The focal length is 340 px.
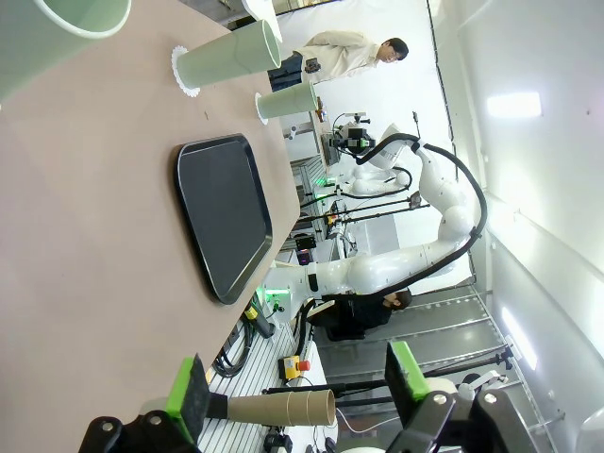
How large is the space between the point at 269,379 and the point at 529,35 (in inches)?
118.99

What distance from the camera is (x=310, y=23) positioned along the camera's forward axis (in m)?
2.96

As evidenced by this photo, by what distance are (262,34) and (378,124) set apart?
10.742ft

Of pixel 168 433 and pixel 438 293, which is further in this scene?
pixel 438 293

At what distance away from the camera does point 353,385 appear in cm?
76.7

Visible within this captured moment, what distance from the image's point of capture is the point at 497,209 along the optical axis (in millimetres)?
3467

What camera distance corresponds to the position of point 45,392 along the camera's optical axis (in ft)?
0.65

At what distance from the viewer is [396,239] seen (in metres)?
2.65

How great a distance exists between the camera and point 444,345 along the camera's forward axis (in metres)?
3.69

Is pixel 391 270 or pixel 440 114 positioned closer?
pixel 391 270

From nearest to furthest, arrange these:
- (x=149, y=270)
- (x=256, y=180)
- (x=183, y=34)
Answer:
1. (x=149, y=270)
2. (x=183, y=34)
3. (x=256, y=180)

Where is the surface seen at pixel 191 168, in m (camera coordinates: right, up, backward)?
(-0.168, 0.096, -0.501)

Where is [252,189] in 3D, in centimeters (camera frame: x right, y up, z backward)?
(-10.7, 9.3, -75.1)

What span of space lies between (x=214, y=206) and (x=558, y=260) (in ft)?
9.64

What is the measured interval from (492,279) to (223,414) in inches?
164.20

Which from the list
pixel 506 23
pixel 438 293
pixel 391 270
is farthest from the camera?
pixel 438 293

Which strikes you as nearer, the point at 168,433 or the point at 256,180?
the point at 168,433

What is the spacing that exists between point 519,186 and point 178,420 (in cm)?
359.8

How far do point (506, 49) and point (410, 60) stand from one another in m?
1.03

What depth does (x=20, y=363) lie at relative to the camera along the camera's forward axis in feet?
0.60

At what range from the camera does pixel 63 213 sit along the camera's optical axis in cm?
26.0

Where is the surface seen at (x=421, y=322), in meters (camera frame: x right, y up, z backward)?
(1.587, -1.195, -4.205)

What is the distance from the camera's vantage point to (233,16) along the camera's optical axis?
50.01 inches
